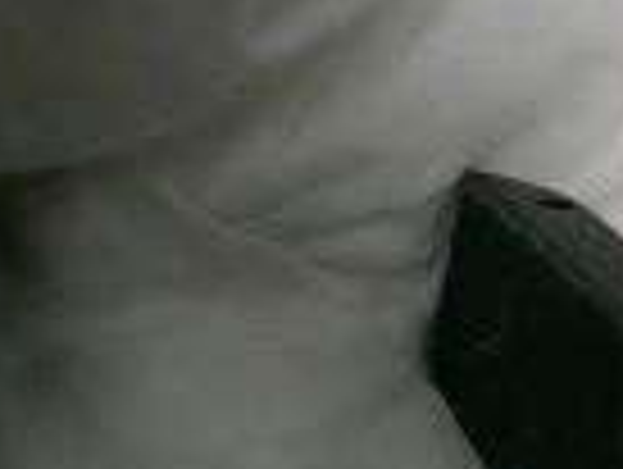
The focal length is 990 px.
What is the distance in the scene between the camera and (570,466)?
0.274 feet

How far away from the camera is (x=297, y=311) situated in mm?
110

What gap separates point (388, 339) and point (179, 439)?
0.027m

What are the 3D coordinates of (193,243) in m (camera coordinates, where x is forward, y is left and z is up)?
(0.112, 0.014, -0.001)

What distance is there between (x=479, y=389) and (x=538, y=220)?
0.017m

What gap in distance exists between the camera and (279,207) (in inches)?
4.47

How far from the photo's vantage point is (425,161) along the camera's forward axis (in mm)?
117

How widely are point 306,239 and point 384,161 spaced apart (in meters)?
0.013

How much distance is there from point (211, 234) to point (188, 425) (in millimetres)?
24

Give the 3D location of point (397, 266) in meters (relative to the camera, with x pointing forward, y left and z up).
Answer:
(0.114, -0.009, -0.004)

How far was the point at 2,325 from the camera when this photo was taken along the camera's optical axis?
10.8cm

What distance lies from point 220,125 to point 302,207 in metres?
0.014

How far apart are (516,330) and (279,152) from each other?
0.121 ft

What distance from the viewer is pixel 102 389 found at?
0.333 ft

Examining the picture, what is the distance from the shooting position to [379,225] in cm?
11.4

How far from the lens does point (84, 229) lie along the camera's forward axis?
0.111 meters

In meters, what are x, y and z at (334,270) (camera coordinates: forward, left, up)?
(0.114, -0.002, -0.004)

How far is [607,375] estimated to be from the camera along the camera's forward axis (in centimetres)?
7.8
